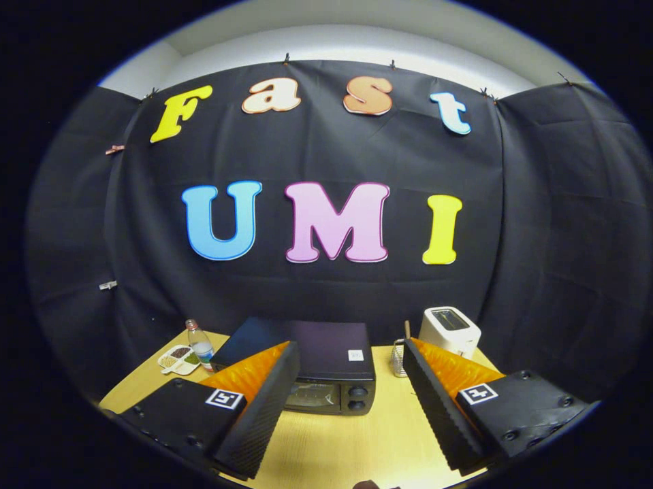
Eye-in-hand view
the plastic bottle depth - 47.9 cm
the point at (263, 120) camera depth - 66.9 cm
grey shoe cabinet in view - no
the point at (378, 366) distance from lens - 61.9 cm
